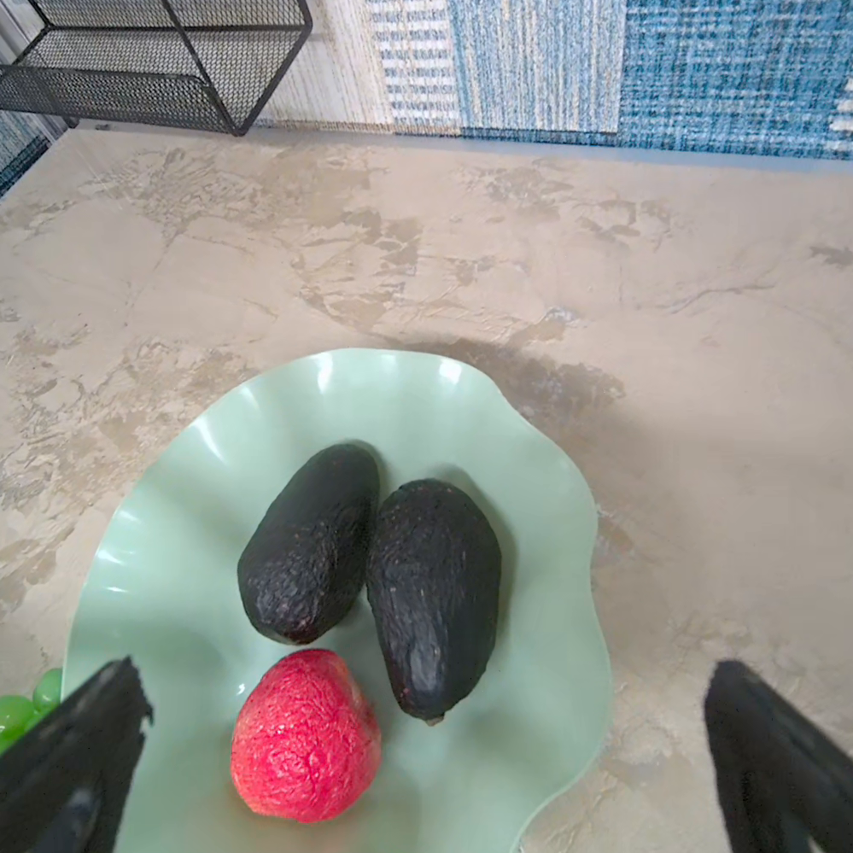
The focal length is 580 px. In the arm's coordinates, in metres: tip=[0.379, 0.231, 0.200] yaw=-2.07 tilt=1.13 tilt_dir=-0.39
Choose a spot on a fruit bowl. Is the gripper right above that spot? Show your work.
Fruit bowl: at (470, 774)
Going straight down, the gripper lands at: (504, 778)
Offset right in the image ~ -0.014 m
Offset up in the image ~ 0.003 m
Image right, in the arm's axes = (cos(yaw), sin(yaw)) = (cos(-2.07), sin(-2.07)) = (-0.479, -0.878)
Image up, in the arm's axes = (-sin(yaw), cos(yaw)) = (0.878, -0.479)
Move = offset right * image right + offset up * image up = -0.014 * (-0.479, -0.878) + 0.003 * (0.878, -0.479) = (0.009, 0.011) m
Goal = tip + move = (0.379, 0.231) + (0.009, 0.011) = (0.388, 0.242) m
Distance to move = sqrt(0.009**2 + 0.011**2) = 0.014 m
Lined up (within 0.02 m)? 0.014 < 0.02, so yes
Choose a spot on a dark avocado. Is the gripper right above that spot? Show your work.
Dark avocado: at (300, 570)
Going straight down, the gripper lands at: (504, 778)
Offset right in the image ~ -0.084 m
Offset up in the image ~ 0.075 m
Image right, in the arm's axes = (cos(yaw), sin(yaw)) = (cos(-2.07), sin(-2.07)) = (-0.479, -0.878)
Image up, in the arm's axes = (-sin(yaw), cos(yaw)) = (0.878, -0.479)
Move = offset right * image right + offset up * image up = -0.084 * (-0.479, -0.878) + 0.075 * (0.878, -0.479) = (0.106, 0.038) m
Goal = tip + move = (0.379, 0.231) + (0.106, 0.038) = (0.485, 0.269) m
Distance to move = sqrt(0.106**2 + 0.038**2) = 0.113 m
Lined up (within 0.02 m)? 0.113 >= 0.02, so no
